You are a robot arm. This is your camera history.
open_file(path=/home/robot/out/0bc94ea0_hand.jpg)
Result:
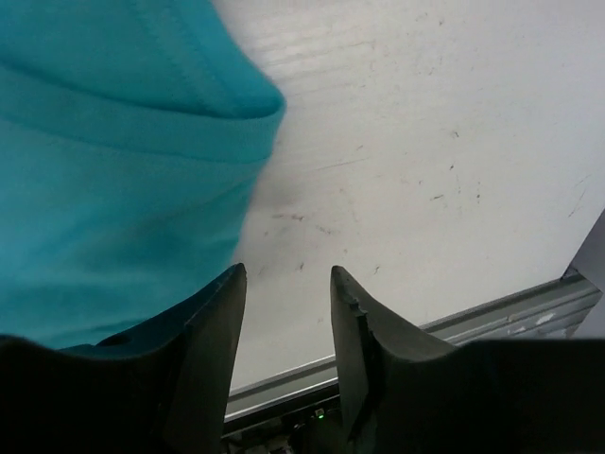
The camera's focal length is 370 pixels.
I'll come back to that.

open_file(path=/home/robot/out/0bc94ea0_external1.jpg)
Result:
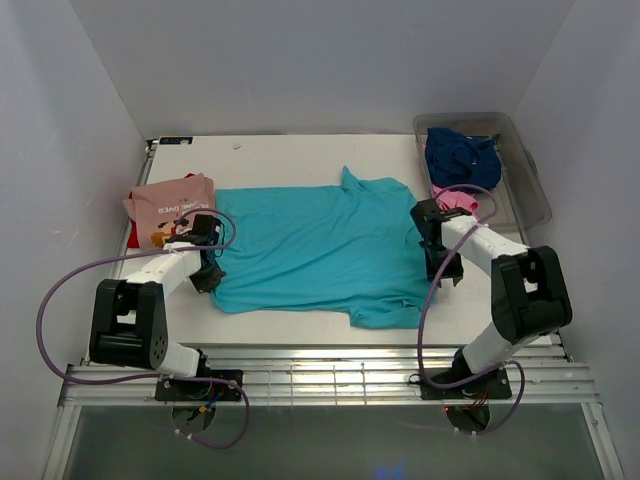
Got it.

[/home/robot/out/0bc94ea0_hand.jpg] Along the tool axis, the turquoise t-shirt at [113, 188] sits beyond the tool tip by 1.7 cm.
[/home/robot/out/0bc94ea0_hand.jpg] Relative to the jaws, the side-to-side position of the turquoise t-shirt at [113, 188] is 6.4 cm left.
